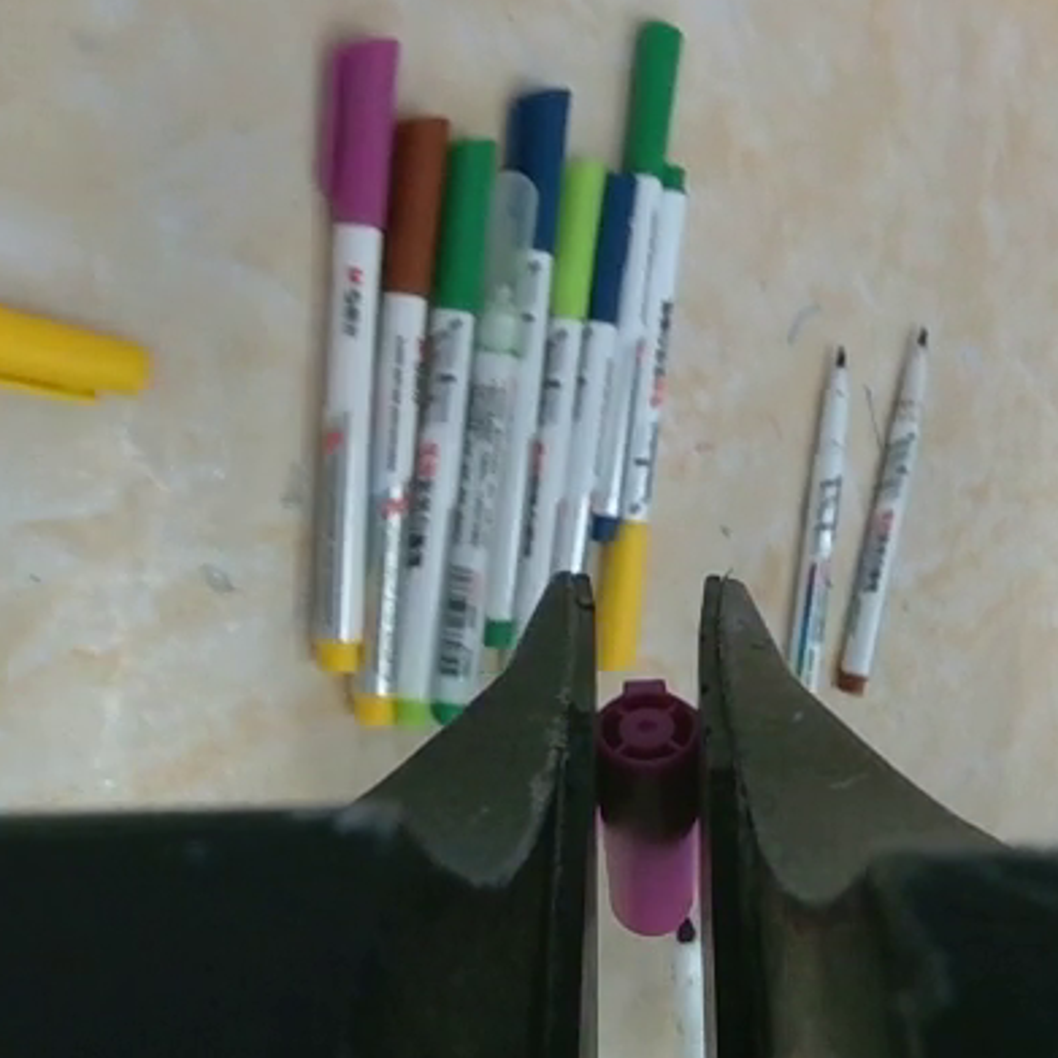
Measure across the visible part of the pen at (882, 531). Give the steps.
Actual size ≈ 13.5 cm
Endpoints: (849, 690), (925, 330)
Size in the image = √((925 - 849)² + (690 - 330)²) = 368 px
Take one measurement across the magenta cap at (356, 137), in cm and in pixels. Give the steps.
Actual size ≈ 4.0 cm
Endpoints: (349, 224), (365, 40)
Size in the image = √((365 - 349)² + (224 - 40)²) = 185 px
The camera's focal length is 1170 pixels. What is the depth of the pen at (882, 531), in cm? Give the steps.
Depth = focal length · actual size / size in the image = 1170 · 13.5 / 368 = 42.9 cm
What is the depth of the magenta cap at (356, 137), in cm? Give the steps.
Depth = focal length · actual size / size in the image = 1170 · 4.0 / 185 = 25.3 cm
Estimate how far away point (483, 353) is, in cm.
28.3
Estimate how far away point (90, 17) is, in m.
0.221
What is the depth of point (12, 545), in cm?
22.0
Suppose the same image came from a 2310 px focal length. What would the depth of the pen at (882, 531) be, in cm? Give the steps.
Depth = focal length · actual size / size in the image = 2310 · 13.5 / 368 = 84.7 cm
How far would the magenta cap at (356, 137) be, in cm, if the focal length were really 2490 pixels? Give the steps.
Depth = focal length · actual size / size in the image = 2490 · 4.0 / 185 = 53.8 cm
